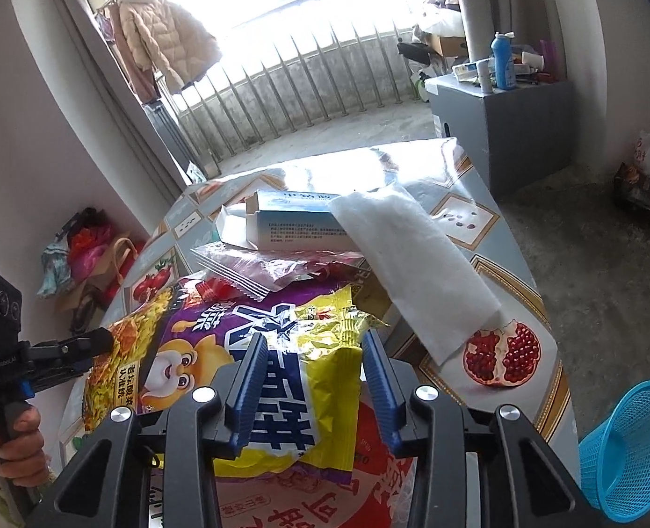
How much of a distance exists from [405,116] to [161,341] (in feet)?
6.64

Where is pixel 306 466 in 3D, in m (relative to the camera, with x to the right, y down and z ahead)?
(-0.007, 0.085, 0.100)

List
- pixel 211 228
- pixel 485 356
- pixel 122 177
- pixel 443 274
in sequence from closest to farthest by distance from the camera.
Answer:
pixel 485 356 → pixel 443 274 → pixel 211 228 → pixel 122 177

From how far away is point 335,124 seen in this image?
2043 mm

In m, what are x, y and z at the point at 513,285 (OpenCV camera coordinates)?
(0.160, 0.017, 0.208)

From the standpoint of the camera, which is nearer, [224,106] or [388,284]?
[388,284]

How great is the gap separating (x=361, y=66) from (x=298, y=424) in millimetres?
2371

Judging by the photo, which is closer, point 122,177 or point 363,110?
point 122,177

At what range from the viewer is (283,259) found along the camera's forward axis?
7.72 inches

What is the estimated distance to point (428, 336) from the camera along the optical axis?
197 millimetres

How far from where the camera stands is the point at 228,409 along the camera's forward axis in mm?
75

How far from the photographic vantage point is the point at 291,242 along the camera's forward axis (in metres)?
0.21

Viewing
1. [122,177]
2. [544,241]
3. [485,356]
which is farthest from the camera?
[122,177]

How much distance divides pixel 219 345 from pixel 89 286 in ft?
4.32

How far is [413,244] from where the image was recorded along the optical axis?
0.709 feet

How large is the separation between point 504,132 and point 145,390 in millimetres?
1073

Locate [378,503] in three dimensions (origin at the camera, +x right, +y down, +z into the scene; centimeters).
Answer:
(3.4, 14.4, 12.7)

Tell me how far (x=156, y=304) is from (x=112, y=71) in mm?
1397

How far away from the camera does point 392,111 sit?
74.10 inches

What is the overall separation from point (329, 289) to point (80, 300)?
134.5 centimetres

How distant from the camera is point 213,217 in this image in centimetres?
48.4

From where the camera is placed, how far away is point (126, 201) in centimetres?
109.4

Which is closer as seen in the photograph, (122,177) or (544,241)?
(544,241)
